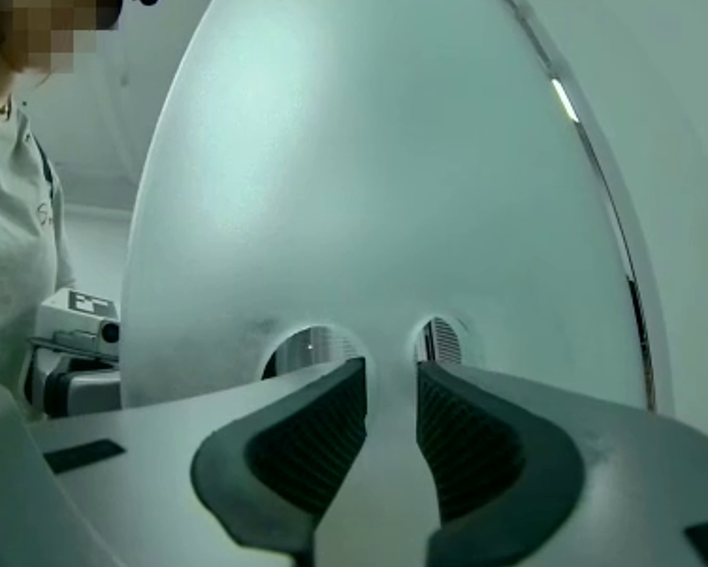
Operator: From where the camera stands, is the surface at (584, 42) or the surface at (556, 59) closer?
Robot: The surface at (584, 42).
Operator: How far away from the viewer does the surface at (626, 174) sit? Round it.
Robot: About 45 centimetres.
Operator: How far does the surface at (592, 106) lie from the point of view of this shot? Round it.
Robot: About 49 centimetres.
Operator: Tell me the distance from the viewpoint to the surface at (562, 48). Round it.
Robot: About 51 centimetres.
Operator: I want to know how far the surface at (592, 106) is from the surface at (584, 42). Round it.
Robot: About 21 centimetres.
Operator: The surface at (562, 48) to the surface at (626, 174), how far? Round it.
Robot: About 45 centimetres.
